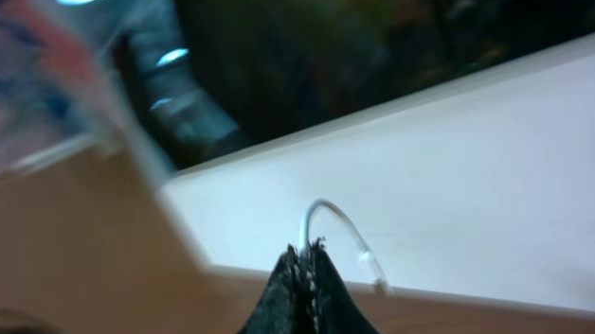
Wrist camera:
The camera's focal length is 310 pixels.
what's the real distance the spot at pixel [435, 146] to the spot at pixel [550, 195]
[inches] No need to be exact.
6 inches
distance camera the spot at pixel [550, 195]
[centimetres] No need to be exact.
41 centimetres
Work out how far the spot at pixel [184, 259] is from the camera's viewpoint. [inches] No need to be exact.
44 inches
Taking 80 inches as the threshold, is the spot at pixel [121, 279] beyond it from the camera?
no
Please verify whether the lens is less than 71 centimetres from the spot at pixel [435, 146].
yes
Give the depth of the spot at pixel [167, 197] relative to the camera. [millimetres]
1041 millimetres
